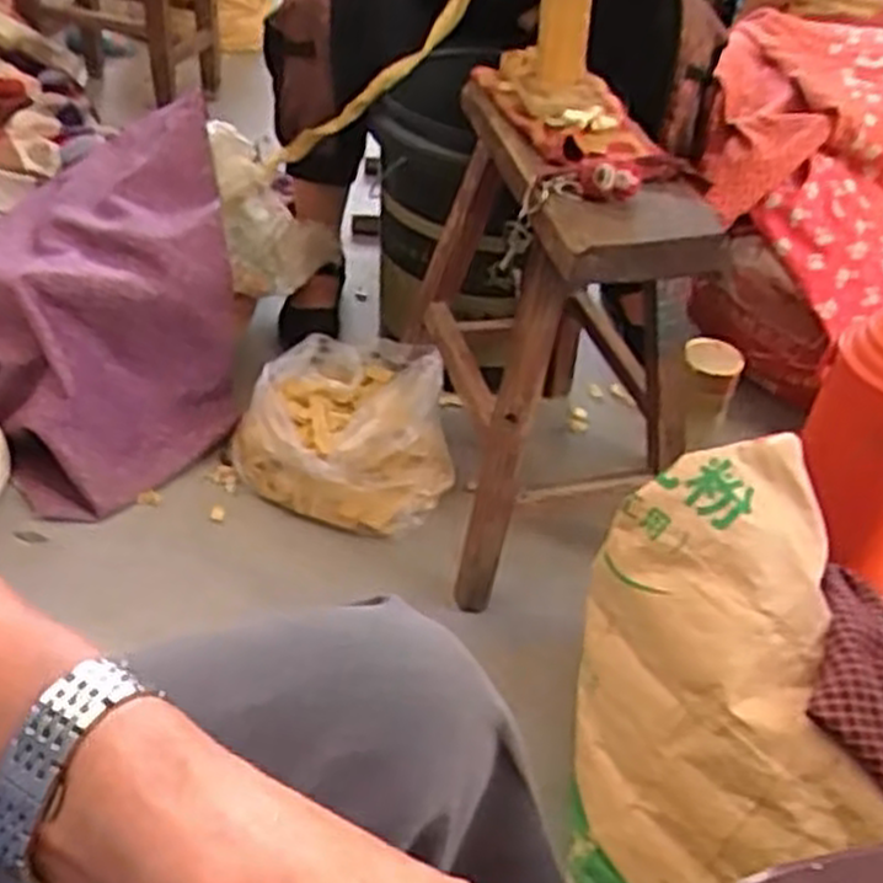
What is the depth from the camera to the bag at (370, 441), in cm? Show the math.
Edge pixels: (230, 459), (452, 459)
True span across the line of sight ≈ 26.3 cm
Apparent span = 452 - 230 = 222 px
Focal length ≈ 990 px
Depth = focal length × true span / apparent span = 990 × 26.3 / 222 = 117.3 cm
